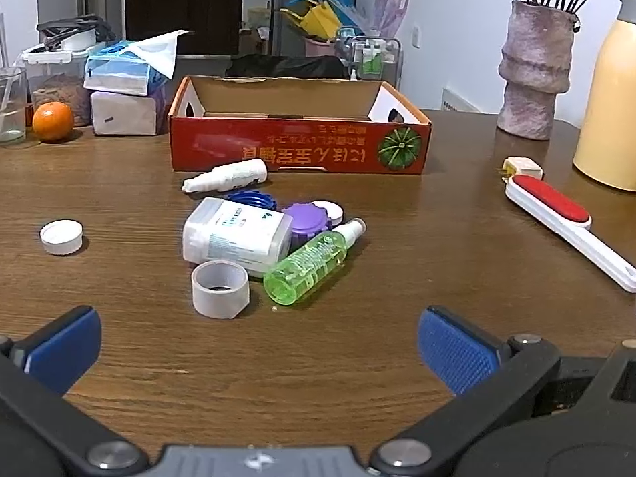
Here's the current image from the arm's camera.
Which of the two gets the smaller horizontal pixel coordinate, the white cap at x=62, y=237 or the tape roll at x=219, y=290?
The white cap.

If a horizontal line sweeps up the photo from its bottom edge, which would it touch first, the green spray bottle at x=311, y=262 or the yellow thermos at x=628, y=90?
The green spray bottle.

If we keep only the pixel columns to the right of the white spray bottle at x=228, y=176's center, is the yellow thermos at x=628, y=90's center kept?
Yes.

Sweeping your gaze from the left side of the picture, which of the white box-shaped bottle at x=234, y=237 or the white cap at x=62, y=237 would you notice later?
The white box-shaped bottle.

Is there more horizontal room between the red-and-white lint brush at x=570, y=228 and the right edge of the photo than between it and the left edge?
No.

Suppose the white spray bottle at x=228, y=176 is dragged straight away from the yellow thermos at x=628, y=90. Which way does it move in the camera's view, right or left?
Left.

